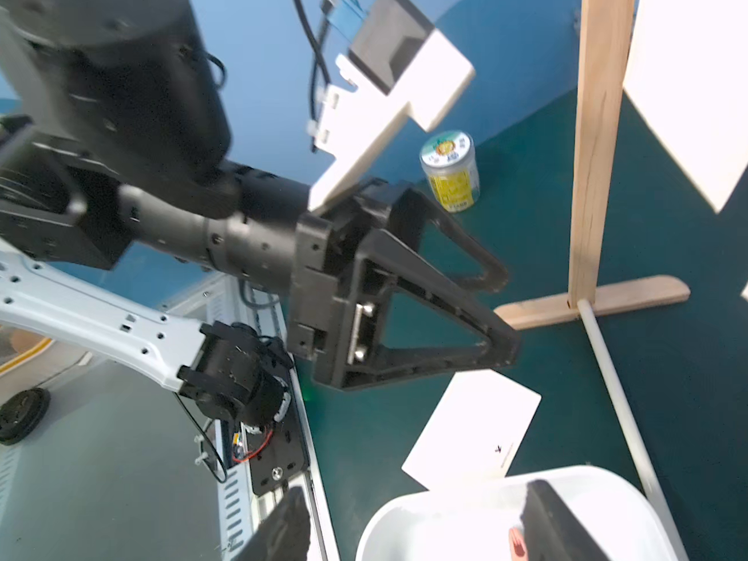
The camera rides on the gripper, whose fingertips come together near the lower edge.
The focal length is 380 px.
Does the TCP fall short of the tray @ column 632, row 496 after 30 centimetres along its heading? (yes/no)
no
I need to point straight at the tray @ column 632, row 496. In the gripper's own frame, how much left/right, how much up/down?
right 17.9 centimetres; down 18.9 centimetres
